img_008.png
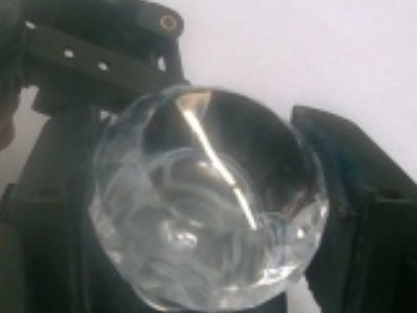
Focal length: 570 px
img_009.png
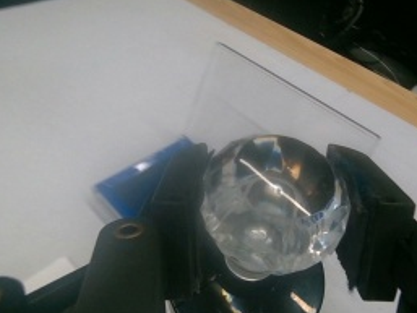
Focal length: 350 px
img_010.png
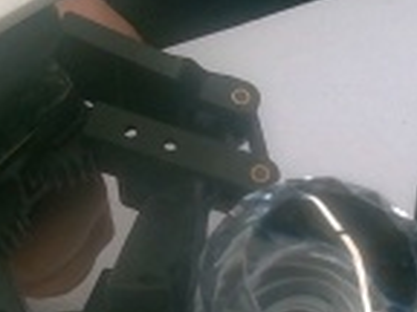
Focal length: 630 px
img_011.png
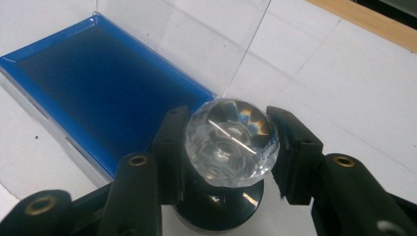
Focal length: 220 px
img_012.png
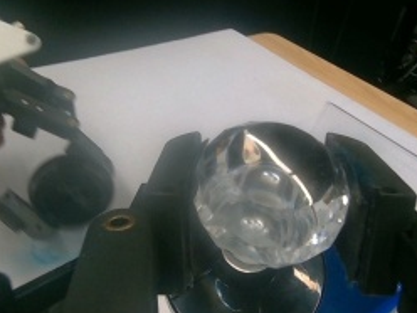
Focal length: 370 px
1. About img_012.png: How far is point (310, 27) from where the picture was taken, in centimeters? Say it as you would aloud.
one hundred forty-nine centimetres
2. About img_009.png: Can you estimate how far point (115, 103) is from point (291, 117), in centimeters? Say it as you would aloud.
nineteen centimetres
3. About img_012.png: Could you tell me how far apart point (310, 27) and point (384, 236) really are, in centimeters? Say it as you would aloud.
one hundred fifty-seven centimetres
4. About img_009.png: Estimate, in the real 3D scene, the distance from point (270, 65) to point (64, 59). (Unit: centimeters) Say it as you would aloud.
twenty-three centimetres
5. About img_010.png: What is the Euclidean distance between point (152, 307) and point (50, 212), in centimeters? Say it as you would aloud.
eleven centimetres
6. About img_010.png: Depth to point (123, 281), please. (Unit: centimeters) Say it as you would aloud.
eight centimetres
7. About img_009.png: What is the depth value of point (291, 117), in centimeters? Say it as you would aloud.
twenty-four centimetres
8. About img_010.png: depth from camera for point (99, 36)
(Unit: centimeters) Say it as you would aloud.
sixteen centimetres
